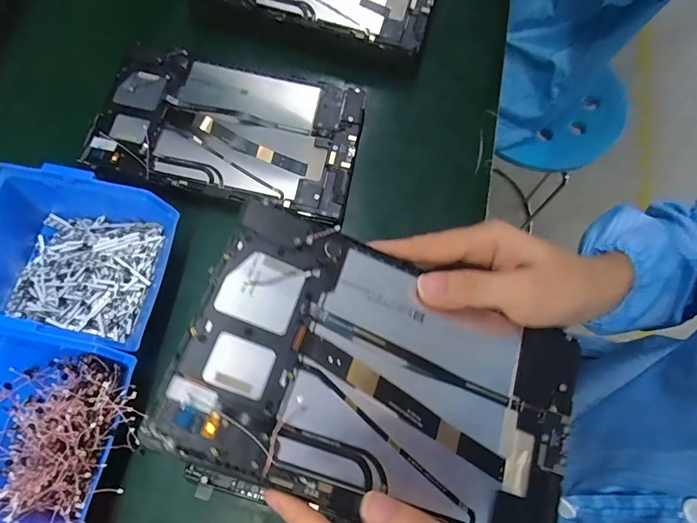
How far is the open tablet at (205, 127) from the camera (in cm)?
39.6
